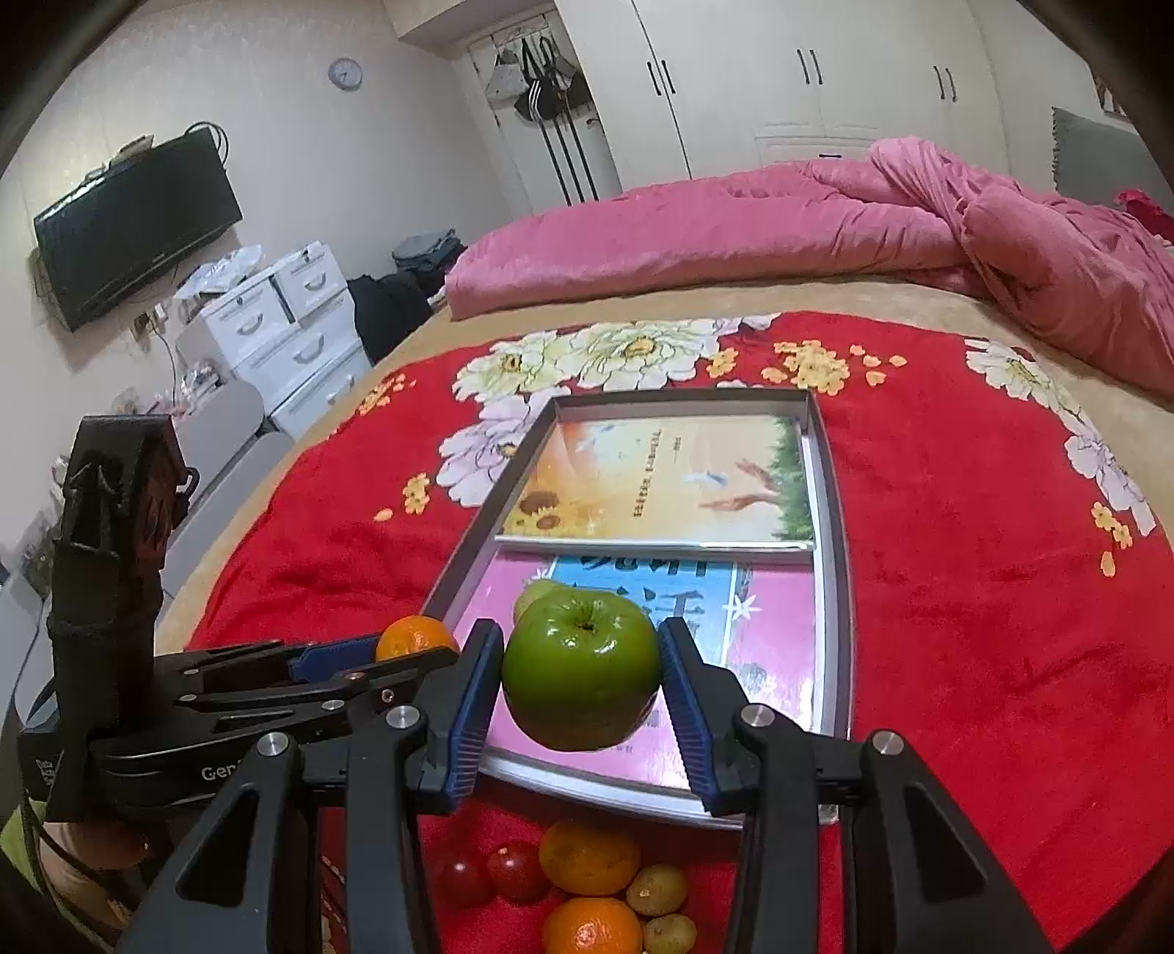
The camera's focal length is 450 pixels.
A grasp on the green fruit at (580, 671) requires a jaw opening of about forty millimetres.
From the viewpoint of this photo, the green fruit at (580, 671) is one hundred millimetres away.
